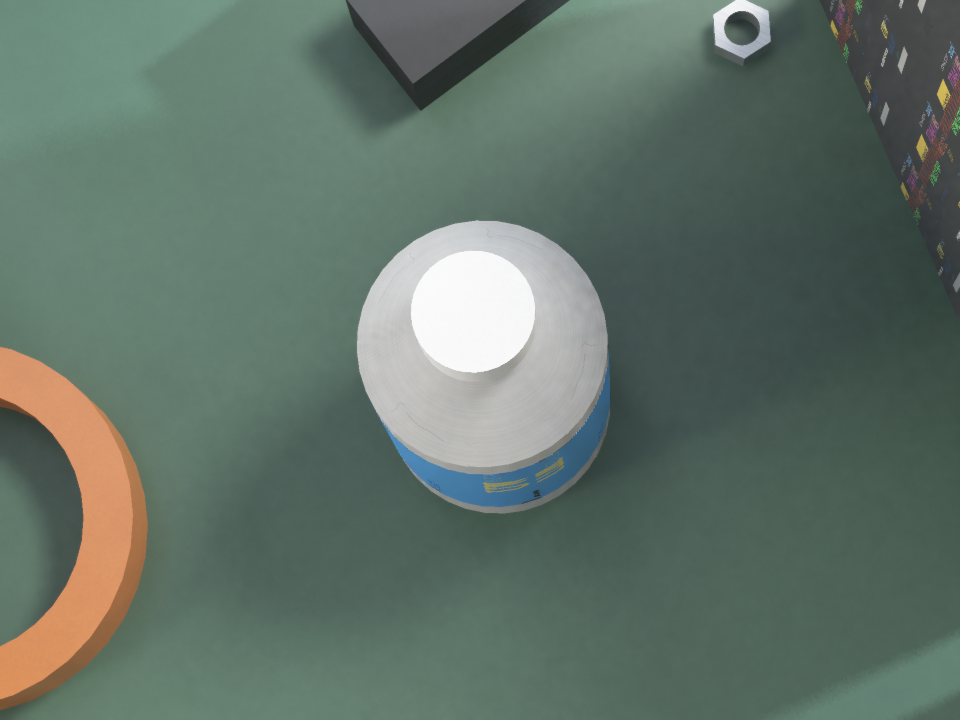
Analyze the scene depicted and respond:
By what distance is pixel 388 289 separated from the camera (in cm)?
70.3

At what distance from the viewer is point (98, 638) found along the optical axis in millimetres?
777

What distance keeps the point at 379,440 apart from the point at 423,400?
10.8 centimetres

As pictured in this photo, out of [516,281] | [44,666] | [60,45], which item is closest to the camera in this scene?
[516,281]

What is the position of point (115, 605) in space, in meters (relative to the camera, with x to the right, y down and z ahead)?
(-0.102, 0.069, 0.774)

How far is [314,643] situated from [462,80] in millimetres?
171

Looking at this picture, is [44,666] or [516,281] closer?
[516,281]

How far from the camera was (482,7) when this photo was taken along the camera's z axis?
0.79m

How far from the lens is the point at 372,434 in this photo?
2.616ft

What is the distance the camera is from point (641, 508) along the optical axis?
2.589 ft

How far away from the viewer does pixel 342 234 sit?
809 millimetres

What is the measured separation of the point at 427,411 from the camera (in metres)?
0.69

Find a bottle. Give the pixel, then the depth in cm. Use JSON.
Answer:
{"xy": [488, 364], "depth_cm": 66.4}

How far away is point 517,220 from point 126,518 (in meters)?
0.14

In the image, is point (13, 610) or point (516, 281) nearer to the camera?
point (516, 281)

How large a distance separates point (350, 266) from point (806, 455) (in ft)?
0.47

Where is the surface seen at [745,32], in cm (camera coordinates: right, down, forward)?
(7.8, -9.6, 81.3)

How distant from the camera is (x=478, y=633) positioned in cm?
78.5
